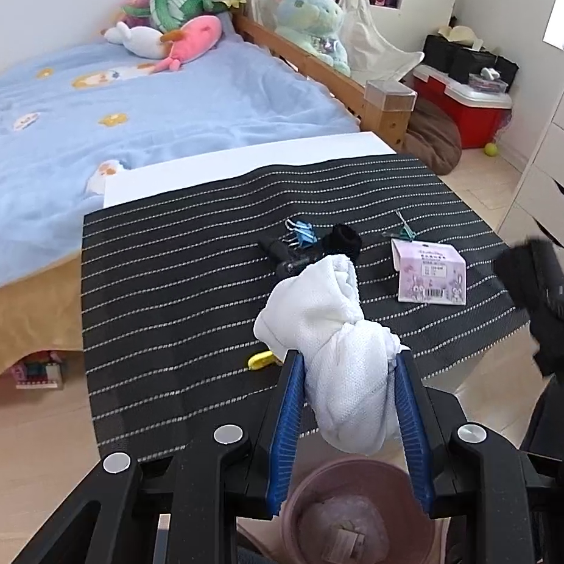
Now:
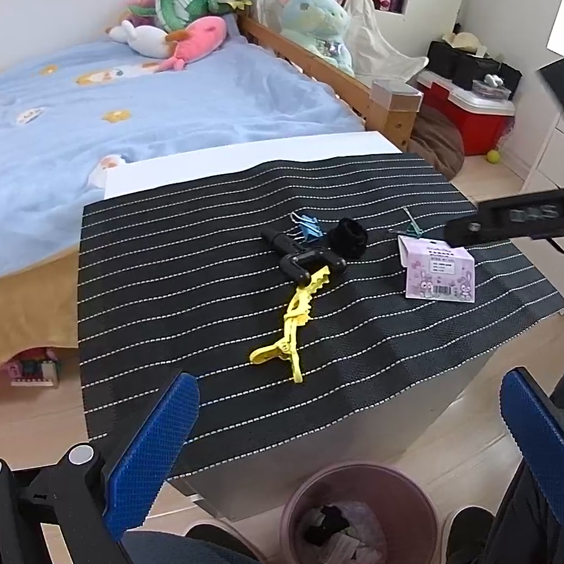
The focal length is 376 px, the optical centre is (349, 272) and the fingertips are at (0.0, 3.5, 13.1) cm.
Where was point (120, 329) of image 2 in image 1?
[125, 337]
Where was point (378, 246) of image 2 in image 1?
[371, 250]
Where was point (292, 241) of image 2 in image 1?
[287, 247]
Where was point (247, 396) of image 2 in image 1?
[248, 399]
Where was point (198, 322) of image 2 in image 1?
[199, 329]
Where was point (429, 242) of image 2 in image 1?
[421, 245]
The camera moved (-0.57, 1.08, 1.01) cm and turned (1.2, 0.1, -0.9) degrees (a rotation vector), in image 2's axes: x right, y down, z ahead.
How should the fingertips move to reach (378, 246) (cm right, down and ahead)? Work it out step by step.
Same point in image 1: (371, 250)
Lens distortion: small
Without the rotation = (371, 250) rotated by (-1.2, -0.1, 0.9) degrees = (371, 258)
Parallax in y = 258 - 246 = 12 px
Pixels from centre = 258 - 272 = -14 px
Depth = (focal length × move down - pixels from centre × move ahead) / parallax = (376 × 1.08 - (-14) × 1.01) / 12 = (406.08 - (-14.14)) / 12 = 420.22 / 12 = 35.0 cm
Right of the camera = (x - centre x) × depth / focal length = (378 - 349) × 35.0 / 376 = 2.7 cm
Down from the camera = (y - centre y) × depth / focal length = (246 - 272) × 35.0 / 376 = -2.4 cm
From the fingertips = (right, down, depth) - fingertips = (2.7, -2.4, 35.0) - (0.0, 3.5, 13.1) = (2.7, -5.9, 21.9) cm
Is that point where the fingertips would close? no
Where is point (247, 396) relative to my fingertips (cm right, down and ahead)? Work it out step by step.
Same point in image 1: (248, 399)
Lens distortion: too large to triangulate
Depth ≈ 22.6 cm
Right of the camera ≈ -6.6 cm
Down from the camera ≈ 8.0 cm
From the fingertips = (right, down, depth) - fingertips = (-6.6, 8.0, 22.6) - (0.0, 3.5, 13.1) = (-6.6, 4.5, 9.5) cm
Is that point where the fingertips would close? no
